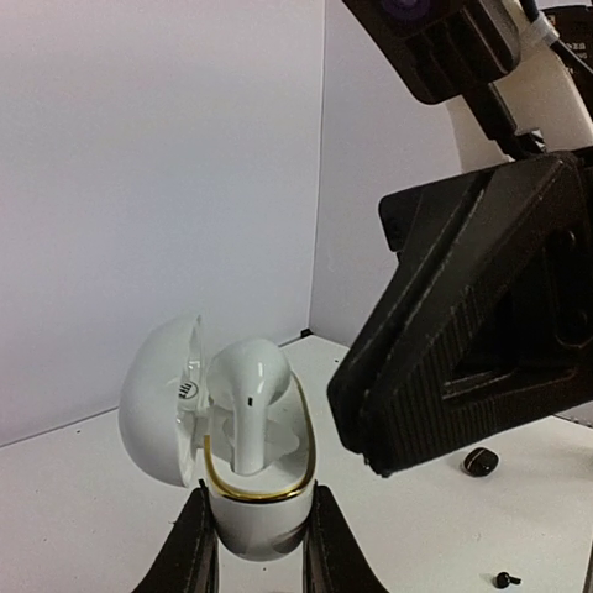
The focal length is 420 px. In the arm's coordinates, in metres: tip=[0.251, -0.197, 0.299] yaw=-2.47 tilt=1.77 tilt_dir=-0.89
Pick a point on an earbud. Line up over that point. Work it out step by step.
Earbud: pixel (247, 377)
Going straight down, the gripper lands at: (261, 506)
Gap right in the image ≈ -0.005 m
Gap up in the image ≈ 0.002 m
Image right, in the arm's axes = (cos(yaw), sin(yaw)) = (cos(-2.47), sin(-2.47)) = (-0.783, -0.622)
Image up, in the arm's axes = (-sin(yaw), cos(yaw)) = (0.622, -0.783)
Move = gap right × image right + gap up × image up = -0.005 × (-0.783, -0.622) + 0.002 × (0.622, -0.783) = (0.005, 0.002) m
New position = tip + move = (0.251, -0.197) + (0.005, 0.002) = (0.256, -0.195) m
Length of the move = √(0.005² + 0.002²) = 0.005 m
Lined up to begin with (within 0.02 m)? 0.005 < 0.02, so yes
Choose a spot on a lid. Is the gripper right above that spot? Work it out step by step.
Lid: pixel (163, 392)
Going straight down, the gripper lands at: (261, 506)
Gap right in the image ≈ -0.021 m
Gap up in the image ≈ -0.007 m, after correcting for the viewing angle (in raw pixels, the point is above the landing spot)
Image right, in the arm's axes = (cos(yaw), sin(yaw)) = (cos(-2.47), sin(-2.47)) = (-0.783, -0.622)
Image up, in the arm's axes = (-sin(yaw), cos(yaw)) = (0.622, -0.783)
Move = gap right × image right + gap up × image up = -0.021 × (-0.783, -0.622) + (-0.007) × (0.622, -0.783) = (0.012, 0.019) m
New position = tip + move = (0.251, -0.197) + (0.012, 0.019) = (0.263, -0.178) m
Length of the move = √(0.012² + 0.019²) = 0.022 m
Lined up (within 0.02 m)? 0.022 ≥ 0.02, so no
